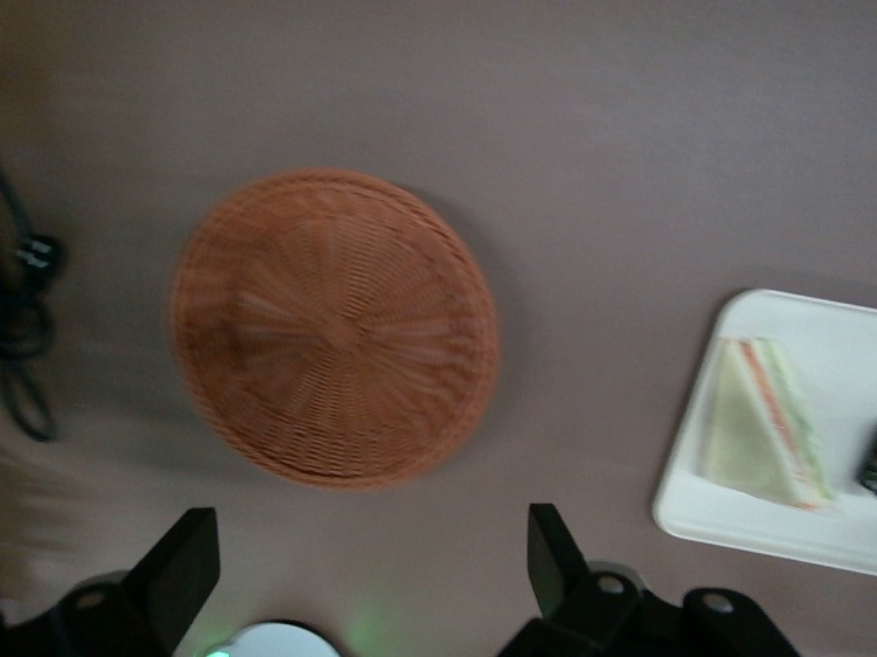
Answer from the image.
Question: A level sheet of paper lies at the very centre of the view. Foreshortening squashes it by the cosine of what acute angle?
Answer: 18 deg.

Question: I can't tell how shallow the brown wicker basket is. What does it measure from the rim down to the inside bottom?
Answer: 1.7 inches.

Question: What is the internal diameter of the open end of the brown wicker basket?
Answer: 10.8 inches.

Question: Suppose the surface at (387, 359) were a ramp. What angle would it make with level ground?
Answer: 2 deg.

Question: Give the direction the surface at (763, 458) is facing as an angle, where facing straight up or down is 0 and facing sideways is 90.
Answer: 2 deg.

